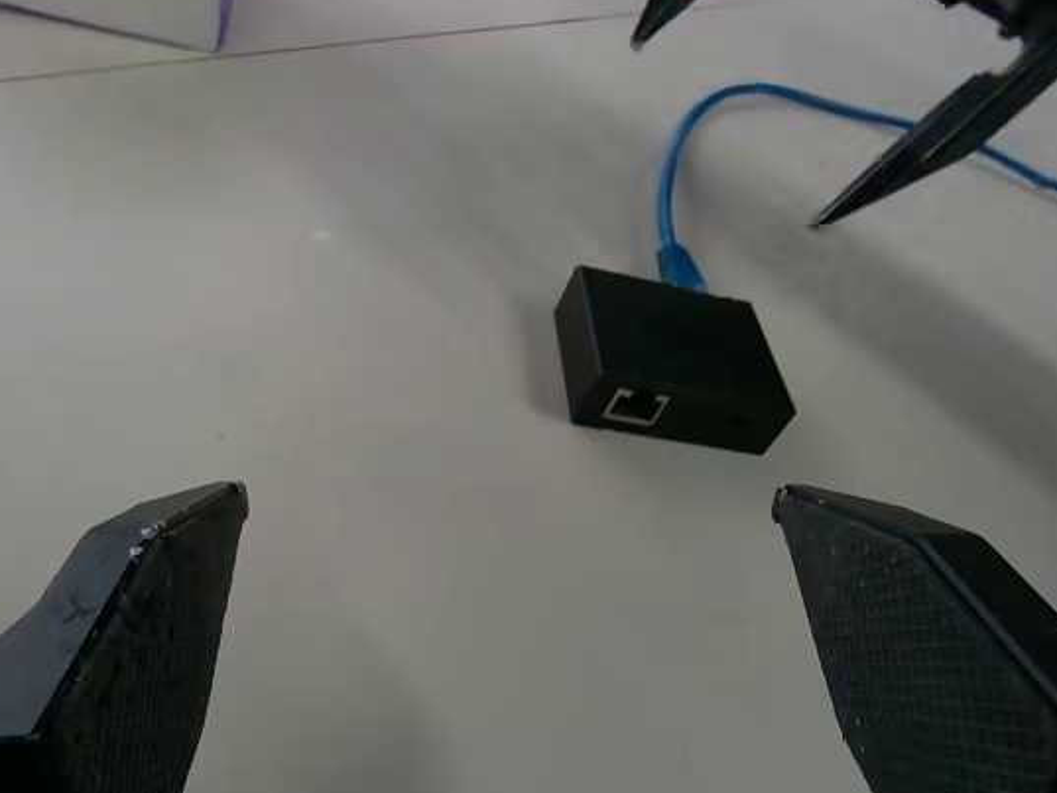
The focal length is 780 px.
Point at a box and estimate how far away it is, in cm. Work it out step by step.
Location: (676, 359)
Edges: (557, 342), (782, 379)
Apparent span = sqrt((782 - 557)**2 + (379 - 342)**2) = 228 px
Real span ~ 5.8 cm
Distance = focal length * real span / apparent span = 780 * 5.8 / 228 = 19.8 cm
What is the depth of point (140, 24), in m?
0.25
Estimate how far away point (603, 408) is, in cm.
19.1
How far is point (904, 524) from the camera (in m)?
0.08
